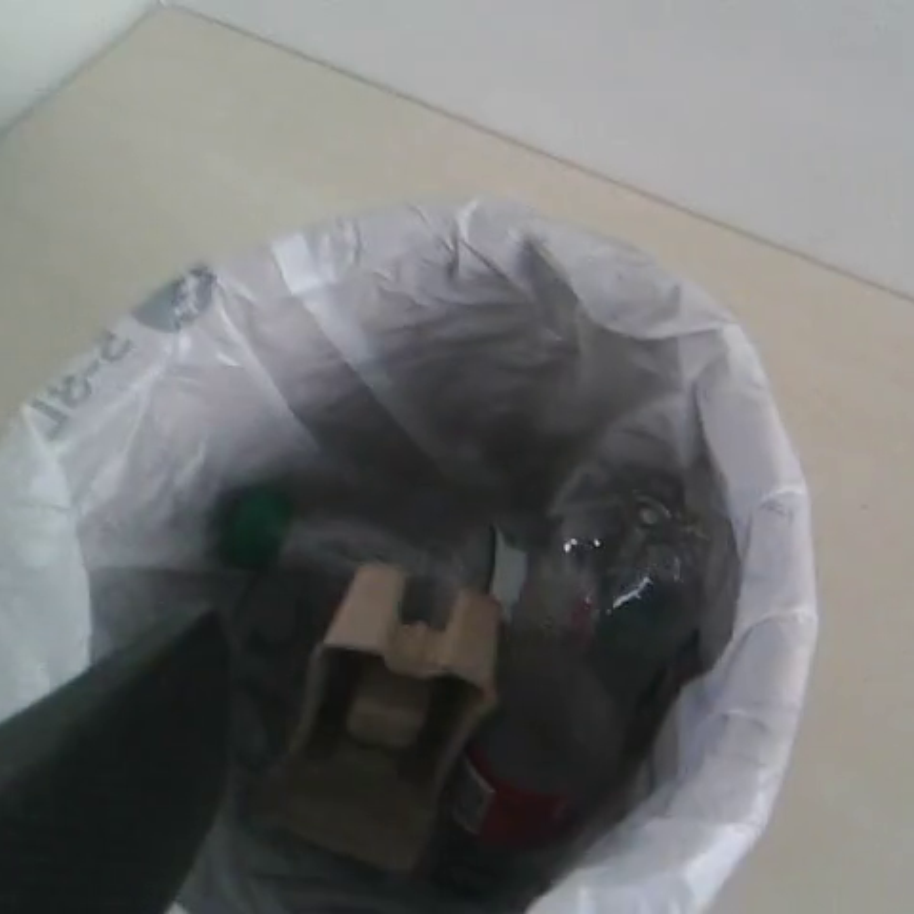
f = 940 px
With respect to the wastebasket, the green cap at (258, 524) is positioned to the left in the frame.
Camera depth of the wastebasket relative to the green cap at (258, 524): closer.
Horizontal move in the image needed to bring the wastebasket to the red label: left.
The vertical direction in the picture that takes the red label to the wastebasket is up.
Vertical direction in the photo, the red label to the green cap at (258, 524): up.
